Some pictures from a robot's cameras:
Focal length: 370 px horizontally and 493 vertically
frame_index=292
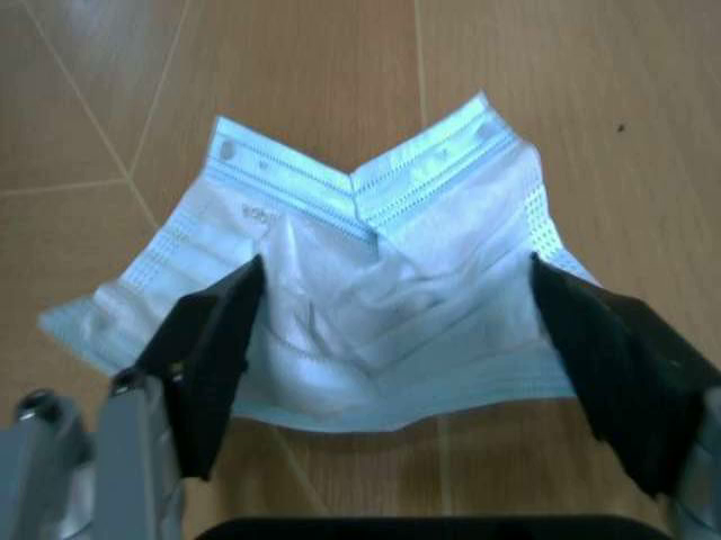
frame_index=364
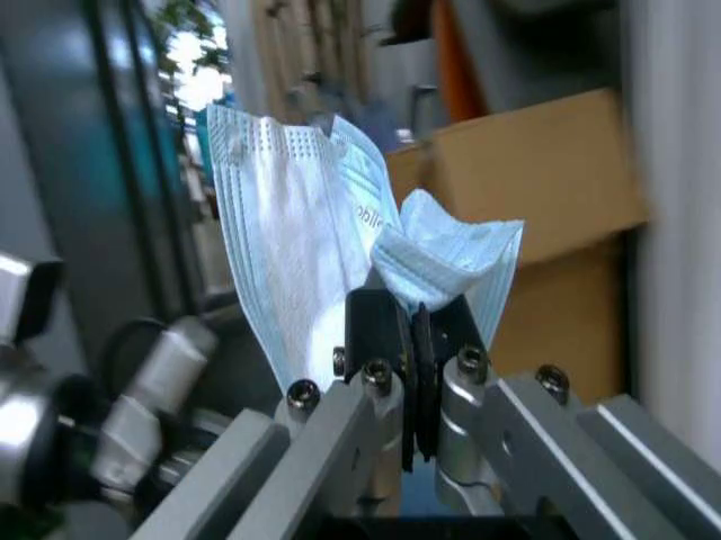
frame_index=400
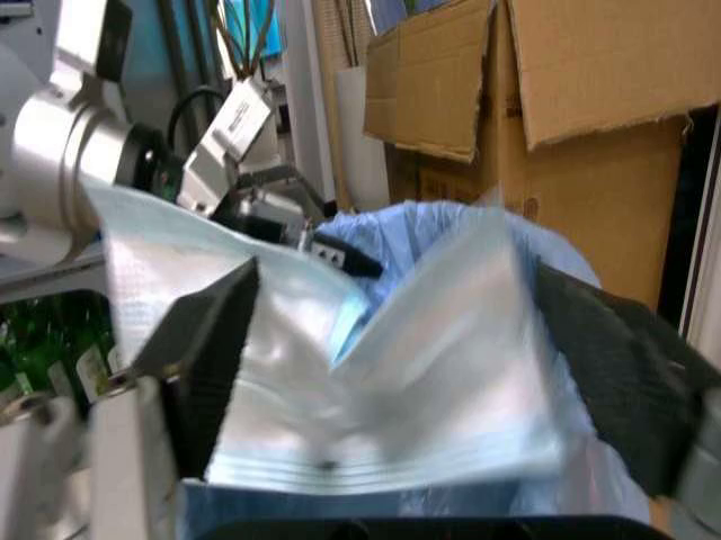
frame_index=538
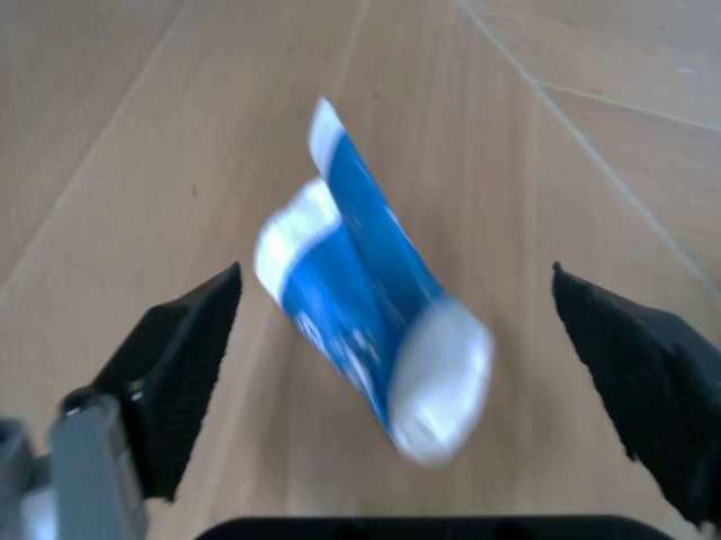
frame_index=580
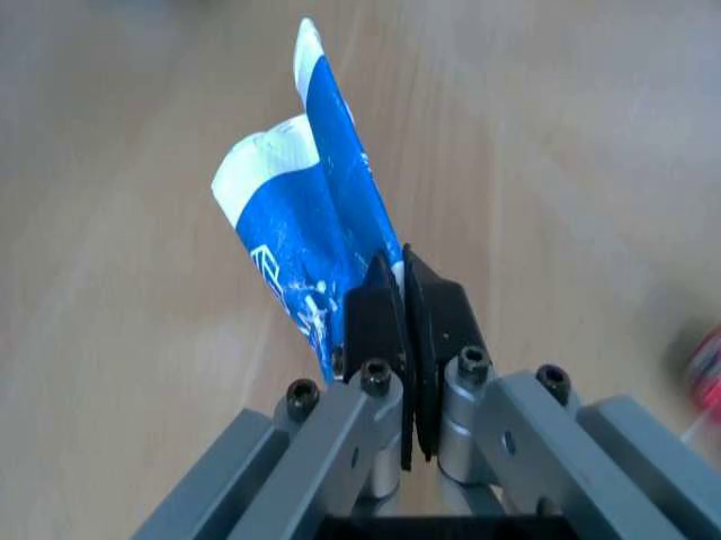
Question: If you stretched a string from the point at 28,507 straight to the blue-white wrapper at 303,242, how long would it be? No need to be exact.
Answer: I'd say 23 centimetres.

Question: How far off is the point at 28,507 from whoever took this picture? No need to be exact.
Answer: Somewhere near 23 centimetres.

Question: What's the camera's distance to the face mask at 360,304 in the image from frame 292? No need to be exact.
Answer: About 13 centimetres.

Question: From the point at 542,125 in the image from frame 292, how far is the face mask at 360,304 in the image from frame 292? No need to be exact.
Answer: About 10 centimetres.

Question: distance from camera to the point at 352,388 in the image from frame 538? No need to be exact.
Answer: Its depth is about 20 centimetres.

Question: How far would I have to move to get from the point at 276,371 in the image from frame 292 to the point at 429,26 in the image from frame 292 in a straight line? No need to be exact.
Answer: ~15 centimetres

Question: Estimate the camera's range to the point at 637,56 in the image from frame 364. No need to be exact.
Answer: About 57 centimetres.

